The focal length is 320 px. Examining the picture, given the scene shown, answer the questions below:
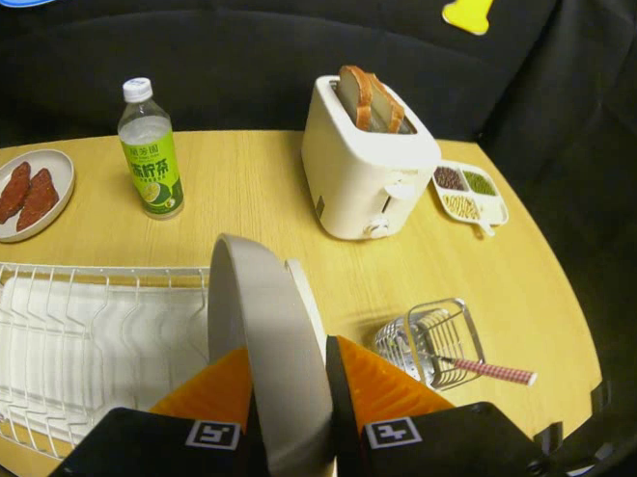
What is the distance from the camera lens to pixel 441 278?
0.42m

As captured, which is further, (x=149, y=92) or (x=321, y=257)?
(x=321, y=257)

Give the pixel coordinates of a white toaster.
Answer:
[363, 171]

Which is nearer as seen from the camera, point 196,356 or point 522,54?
point 196,356

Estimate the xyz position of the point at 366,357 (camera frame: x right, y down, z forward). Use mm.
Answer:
(20, 56, 119)

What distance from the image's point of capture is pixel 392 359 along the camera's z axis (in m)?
0.29

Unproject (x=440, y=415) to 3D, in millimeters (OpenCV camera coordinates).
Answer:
(33, 56, 68)

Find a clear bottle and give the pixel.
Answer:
(149,149)

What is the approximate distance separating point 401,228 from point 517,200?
0.34 m

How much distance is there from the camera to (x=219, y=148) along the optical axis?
1.621 feet

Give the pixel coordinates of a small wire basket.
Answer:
(430,339)

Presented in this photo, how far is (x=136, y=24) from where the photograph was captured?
0.31 m

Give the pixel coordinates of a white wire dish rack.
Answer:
(63, 348)

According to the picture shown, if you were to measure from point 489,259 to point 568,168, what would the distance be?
1.918 feet

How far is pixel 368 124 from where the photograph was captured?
1.100 ft

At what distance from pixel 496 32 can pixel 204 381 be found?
898 mm

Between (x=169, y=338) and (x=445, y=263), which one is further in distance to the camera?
(x=445, y=263)

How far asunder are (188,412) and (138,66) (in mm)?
559

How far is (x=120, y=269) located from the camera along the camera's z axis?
9.96 inches

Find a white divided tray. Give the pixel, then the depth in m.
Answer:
[469,194], 0.522 m

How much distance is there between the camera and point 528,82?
677 mm

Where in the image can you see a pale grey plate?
(271, 339)

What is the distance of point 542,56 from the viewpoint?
0.58 m
